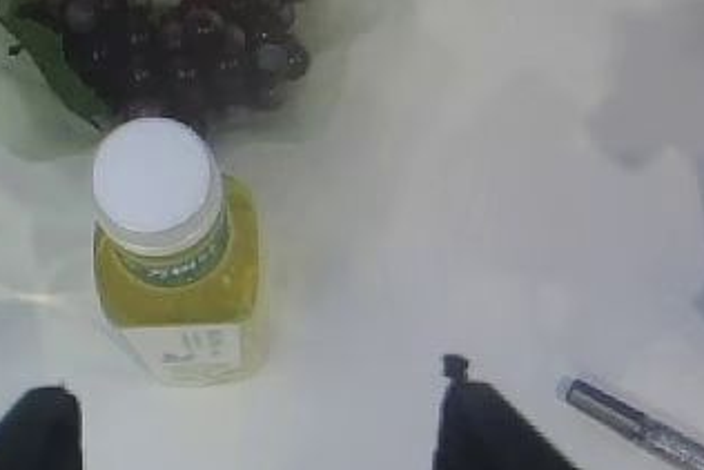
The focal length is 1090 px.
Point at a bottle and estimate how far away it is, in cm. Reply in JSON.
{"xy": [177, 223], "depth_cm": 32.8}
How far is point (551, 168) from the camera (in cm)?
54.1
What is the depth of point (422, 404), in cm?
50.2
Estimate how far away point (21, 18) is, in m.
0.526
